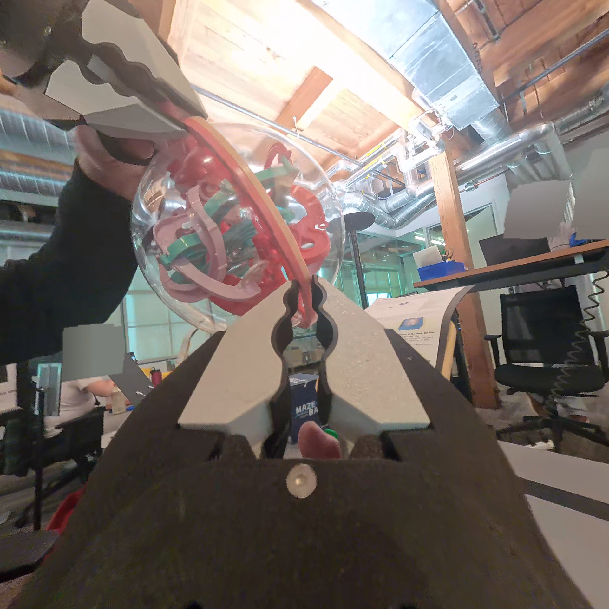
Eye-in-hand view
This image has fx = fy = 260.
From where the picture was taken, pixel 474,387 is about 2.59 m away.
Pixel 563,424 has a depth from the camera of 1.65 m.
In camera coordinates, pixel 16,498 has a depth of 2.01 m.
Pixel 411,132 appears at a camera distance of 2.55 m.
